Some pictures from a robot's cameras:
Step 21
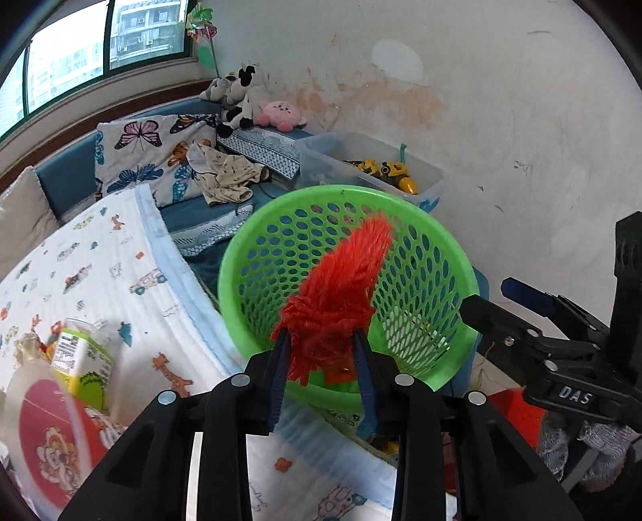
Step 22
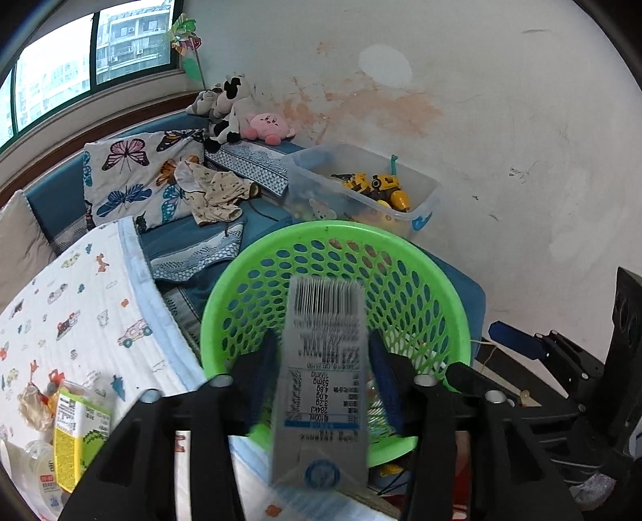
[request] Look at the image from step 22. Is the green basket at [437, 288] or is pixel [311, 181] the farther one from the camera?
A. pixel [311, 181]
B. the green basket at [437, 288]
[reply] A. pixel [311, 181]
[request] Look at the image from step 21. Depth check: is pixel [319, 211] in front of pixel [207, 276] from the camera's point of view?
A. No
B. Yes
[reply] B. Yes
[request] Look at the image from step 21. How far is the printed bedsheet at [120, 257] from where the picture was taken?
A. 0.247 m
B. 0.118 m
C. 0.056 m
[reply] A. 0.247 m
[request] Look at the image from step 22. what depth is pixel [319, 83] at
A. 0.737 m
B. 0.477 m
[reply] A. 0.737 m
